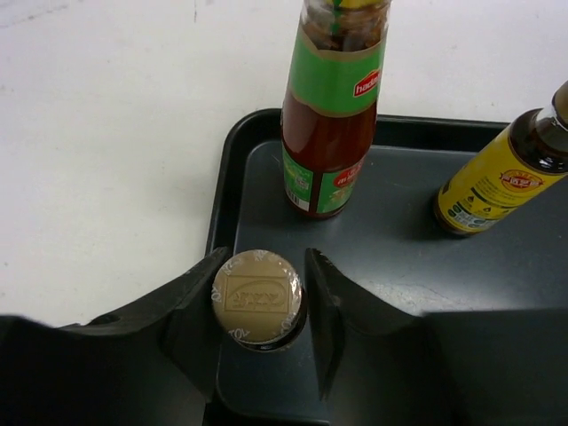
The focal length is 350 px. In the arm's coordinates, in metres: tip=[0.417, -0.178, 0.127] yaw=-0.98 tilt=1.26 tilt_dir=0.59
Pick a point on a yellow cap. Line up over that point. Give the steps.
Yellow cap: at (257, 287)
Spot straight below the gripper: (271, 297)
Offset right in the picture ~ -0.002 m
Offset up in the picture ~ -0.021 m, after correcting for the viewing angle (in raw pixels, the point is above the landing spot)
Picture right, in the arm's axes = (cos(yaw), sin(yaw)) = (cos(-0.98), sin(-0.98)) = (0.557, -0.830)
Picture up, in the arm's axes = (-sin(yaw), cos(yaw)) = (0.830, 0.557)
Move = offset right * picture right + offset up * picture up = -0.002 * (0.557, -0.830) + (-0.021) * (0.830, 0.557) = (-0.019, -0.010) m
New position = tip + move = (0.417, -0.178) + (-0.019, -0.010) = (0.398, -0.188) m
Length of the move = sqrt((-0.019)**2 + (-0.010)**2) = 0.021 m
Already lined up (within 0.02 m)? 0.021 >= 0.02, so no
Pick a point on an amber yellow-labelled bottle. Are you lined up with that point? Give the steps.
Amber yellow-labelled bottle: at (524, 161)
Spot straight below the gripper: (271, 297)
Offset right in the picture ~ 0.127 m
Offset up in the picture ~ 0.050 m
Picture right, in the arm's axes = (cos(yaw), sin(yaw)) = (cos(-0.98), sin(-0.98)) = (0.557, -0.830)
Picture up, in the arm's axes = (-sin(yaw), cos(yaw)) = (0.830, 0.557)
Move = offset right * picture right + offset up * picture up = 0.127 * (0.557, -0.830) + 0.050 * (0.830, 0.557) = (0.112, -0.078) m
New position = tip + move = (0.417, -0.178) + (0.112, -0.078) = (0.529, -0.256) m
Length of the move = sqrt(0.112**2 + (-0.078)**2) = 0.136 m
Lined up (within 0.02 m)? 0.136 >= 0.02, so no
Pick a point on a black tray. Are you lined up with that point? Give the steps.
Black tray: at (387, 243)
Spot straight below the gripper: (271, 297)
Offset right in the picture ~ 0.088 m
Offset up in the picture ~ 0.040 m
Picture right, in the arm's axes = (cos(yaw), sin(yaw)) = (cos(-0.98), sin(-0.98)) = (0.557, -0.830)
Picture up, in the arm's axes = (-sin(yaw), cos(yaw)) = (0.830, 0.557)
Move = offset right * picture right + offset up * picture up = 0.088 * (0.557, -0.830) + 0.040 * (0.830, 0.557) = (0.082, -0.051) m
New position = tip + move = (0.417, -0.178) + (0.082, -0.051) = (0.499, -0.229) m
Length of the move = sqrt(0.082**2 + (-0.051)**2) = 0.097 m
Lined up (within 0.02 m)? 0.097 >= 0.02, so no
